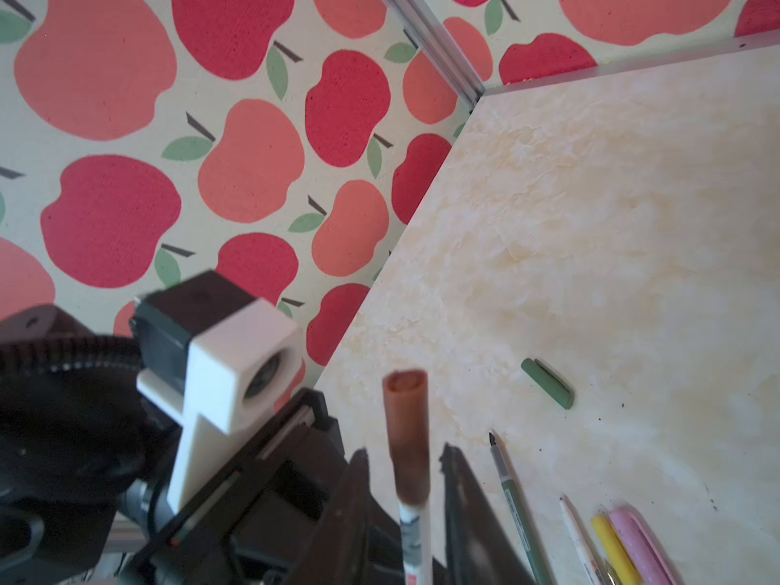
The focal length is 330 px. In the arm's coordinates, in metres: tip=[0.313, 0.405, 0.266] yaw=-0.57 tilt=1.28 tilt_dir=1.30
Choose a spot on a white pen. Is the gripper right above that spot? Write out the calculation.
White pen: at (583, 551)
Where the gripper would land: (401, 464)
Gap right in the image ≈ -0.048 m, ignoring height (the point only appears right of the landing spot because of the viewpoint)
Gap up in the image ≈ -0.014 m
Image right, in the arm's axes = (cos(yaw), sin(yaw)) = (cos(-0.57), sin(-0.57)) = (0.842, -0.540)
Image up, in the arm's axes = (-sin(yaw), cos(yaw)) = (0.540, 0.842)
Move = gap right * image right + gap up * image up = -0.048 * (0.842, -0.540) + (-0.014) * (0.540, 0.842) = (-0.048, 0.014) m
Target = tip + move = (0.313, 0.405) + (-0.048, 0.014) = (0.265, 0.419) m
Distance to move = sqrt((-0.048)^2 + 0.014^2) = 0.050 m
Lined up (within 0.02 m)? 0.050 >= 0.02, so no
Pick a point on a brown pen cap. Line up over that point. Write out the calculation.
Brown pen cap: at (405, 384)
Where the gripper would land: (401, 464)
Gap right in the image ≈ 0.017 m
Gap up in the image ≈ 0.012 m
Image right, in the arm's axes = (cos(yaw), sin(yaw)) = (cos(-0.57), sin(-0.57)) = (0.842, -0.540)
Image up, in the arm's axes = (-sin(yaw), cos(yaw)) = (0.540, 0.842)
Move = gap right * image right + gap up * image up = 0.017 * (0.842, -0.540) + 0.012 * (0.540, 0.842) = (0.021, 0.001) m
Target = tip + move = (0.313, 0.405) + (0.021, 0.001) = (0.334, 0.406) m
Distance to move = sqrt(0.021^2 + 0.001^2) = 0.021 m
Lined up to begin with (within 0.02 m)? 0.021 >= 0.02, so no
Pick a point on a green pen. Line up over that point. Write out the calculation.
Green pen: at (518, 510)
Where the gripper would land: (401, 464)
Gap right in the image ≈ -0.094 m, ignoring height (the point only appears right of the landing spot because of the viewpoint)
Gap up in the image ≈ 0.013 m, ignoring height (the point only appears below the landing spot because of the viewpoint)
Image right, in the arm's axes = (cos(yaw), sin(yaw)) = (cos(-0.57), sin(-0.57)) = (0.842, -0.540)
Image up, in the arm's axes = (-sin(yaw), cos(yaw)) = (0.540, 0.842)
Move = gap right * image right + gap up * image up = -0.094 * (0.842, -0.540) + 0.013 * (0.540, 0.842) = (-0.072, 0.062) m
Target = tip + move = (0.313, 0.405) + (-0.072, 0.062) = (0.241, 0.467) m
Distance to move = sqrt((-0.072)^2 + 0.062^2) = 0.095 m
Lined up to begin with (within 0.02 m)? 0.095 >= 0.02, so no
